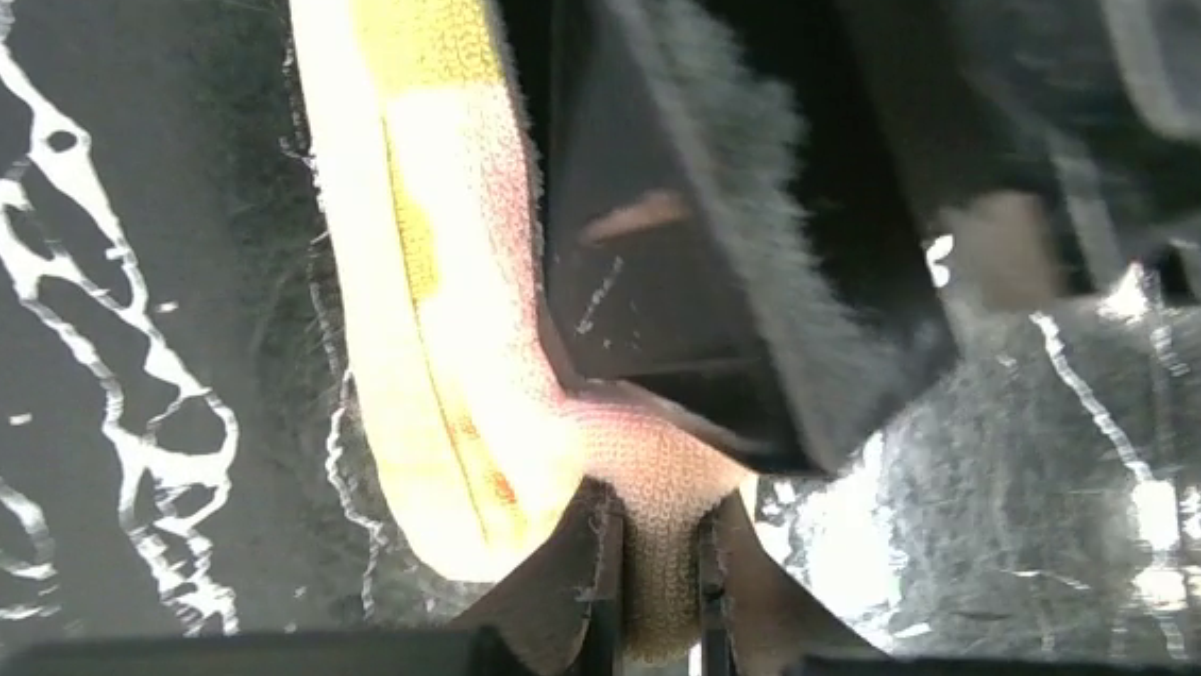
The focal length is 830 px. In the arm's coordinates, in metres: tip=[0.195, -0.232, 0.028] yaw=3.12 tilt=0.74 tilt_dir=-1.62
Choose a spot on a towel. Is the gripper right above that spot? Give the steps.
Towel: pixel (485, 449)
Spot straight below the gripper: (668, 506)
Gap right in the image ≈ -0.031 m
Gap up in the image ≈ 0.010 m
Image right, in the arm's axes = (cos(yaw), sin(yaw)) = (cos(3.12), sin(3.12)) = (-1.000, 0.022)
Image up, in the arm's axes = (-sin(yaw), cos(yaw)) = (-0.022, -1.000)
Move = gap right × image right + gap up × image up = -0.031 × (-1.000, 0.022) + 0.010 × (-0.022, -1.000) = (0.031, -0.011) m
Target = tip + move = (0.195, -0.232) + (0.031, -0.011) = (0.226, -0.243) m
Length of the move = √(0.031² + (-0.011)²) = 0.033 m
Lined up (within 0.02 m)? 0.033 ≥ 0.02, so no
